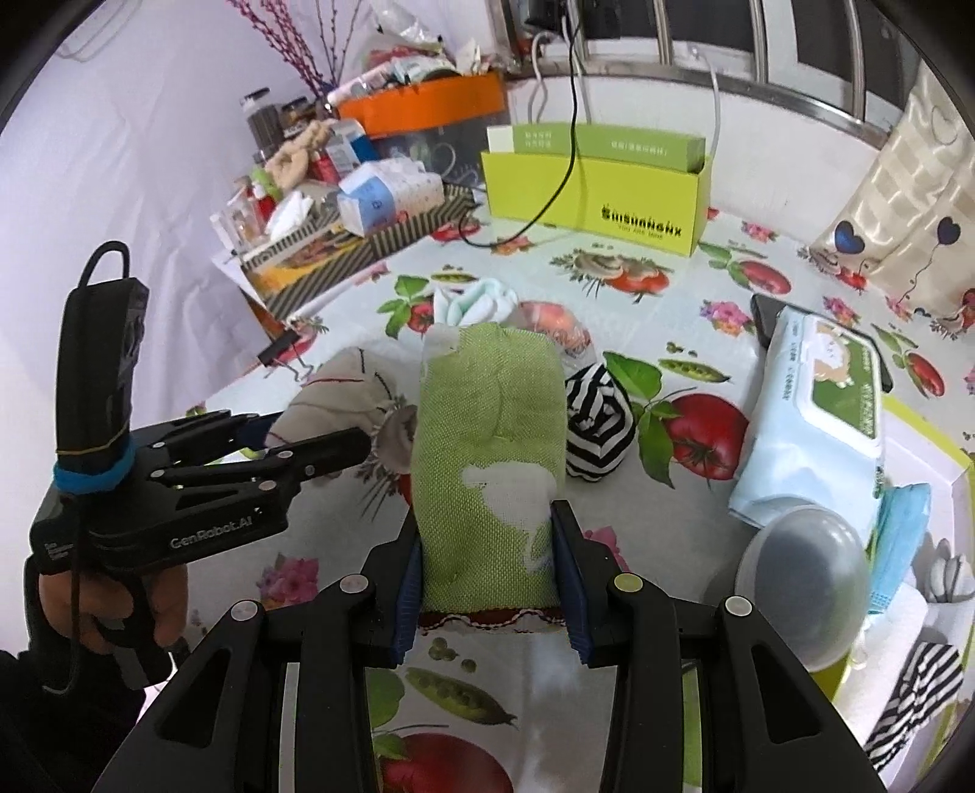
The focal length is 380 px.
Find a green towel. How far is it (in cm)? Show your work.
Position in the image: (489, 447)
Edge pixels: (411, 466), (563, 472)
Size in the image = sqrt((563 - 411)**2 + (472 - 466)**2) = 152 px
Actual size ~ 4.8 cm
Depth = focal length * actual size / size in the image = 380 * 4.8 / 152 = 12.0 cm
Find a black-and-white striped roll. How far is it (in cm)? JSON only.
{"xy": [601, 416], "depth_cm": 19.8}
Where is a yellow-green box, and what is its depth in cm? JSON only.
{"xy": [658, 207], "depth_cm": 31.8}
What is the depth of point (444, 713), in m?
0.135
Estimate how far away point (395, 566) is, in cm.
8.4
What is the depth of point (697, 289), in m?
0.300
